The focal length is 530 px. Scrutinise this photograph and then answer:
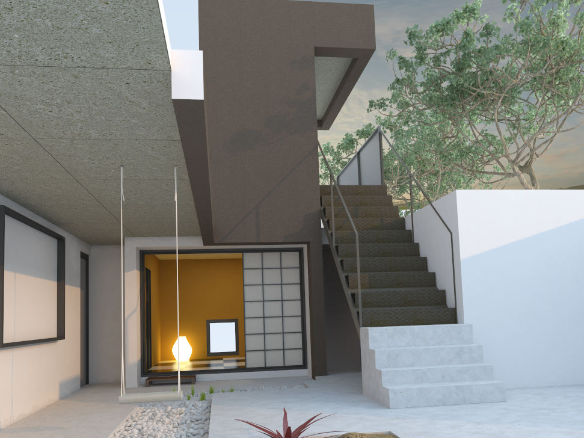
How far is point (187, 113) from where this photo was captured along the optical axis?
2.90 m

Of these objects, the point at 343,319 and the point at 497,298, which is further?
the point at 343,319

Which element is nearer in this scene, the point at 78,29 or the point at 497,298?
the point at 78,29

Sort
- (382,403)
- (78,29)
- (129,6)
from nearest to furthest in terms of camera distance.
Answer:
(129,6)
(78,29)
(382,403)

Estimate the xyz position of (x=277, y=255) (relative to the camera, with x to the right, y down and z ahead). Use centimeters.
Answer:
(-23, 59, 859)

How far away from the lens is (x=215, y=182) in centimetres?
787

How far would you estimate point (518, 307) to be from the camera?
19.4ft

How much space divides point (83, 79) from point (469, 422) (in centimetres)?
361

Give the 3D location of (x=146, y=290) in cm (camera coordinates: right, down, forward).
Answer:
(-247, 122, 896)

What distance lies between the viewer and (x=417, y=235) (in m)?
7.19

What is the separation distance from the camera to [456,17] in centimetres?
840

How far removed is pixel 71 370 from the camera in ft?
23.3

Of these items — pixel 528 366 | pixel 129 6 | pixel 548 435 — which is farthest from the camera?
pixel 528 366

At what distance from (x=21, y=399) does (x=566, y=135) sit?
1903 centimetres

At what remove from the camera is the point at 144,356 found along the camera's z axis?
799 centimetres

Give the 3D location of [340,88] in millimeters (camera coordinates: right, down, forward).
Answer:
(901, -2419, 10194)

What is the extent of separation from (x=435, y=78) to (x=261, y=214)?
145 inches

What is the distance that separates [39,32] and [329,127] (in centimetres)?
988

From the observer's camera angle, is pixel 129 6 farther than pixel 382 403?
No

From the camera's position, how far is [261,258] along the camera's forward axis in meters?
8.52

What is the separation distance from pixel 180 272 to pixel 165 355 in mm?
1708

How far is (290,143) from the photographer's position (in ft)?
26.7

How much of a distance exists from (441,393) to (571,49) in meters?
5.29
